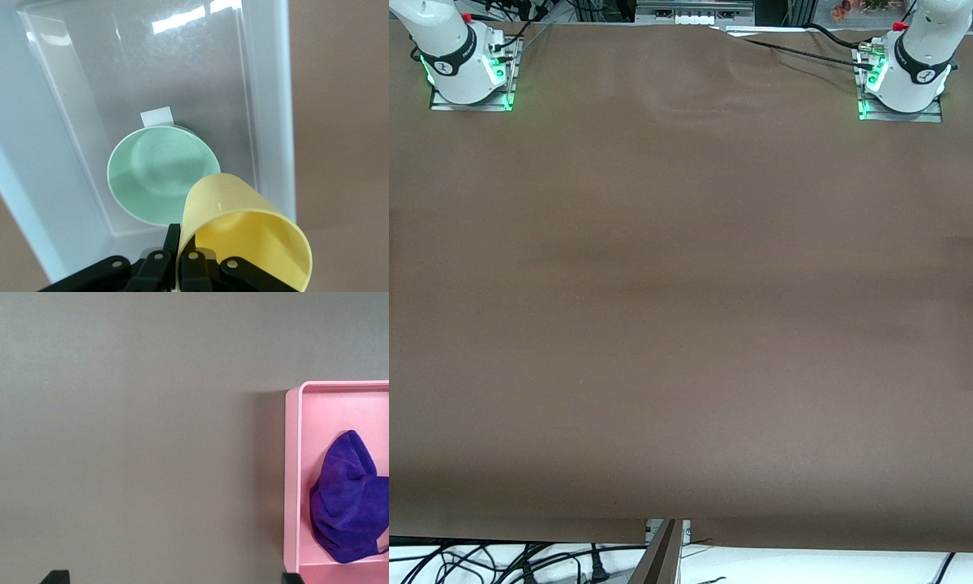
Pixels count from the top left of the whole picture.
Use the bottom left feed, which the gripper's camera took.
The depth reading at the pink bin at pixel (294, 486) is 51.4 centimeters.
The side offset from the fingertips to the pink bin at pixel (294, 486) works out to 14.6 centimeters to the right.
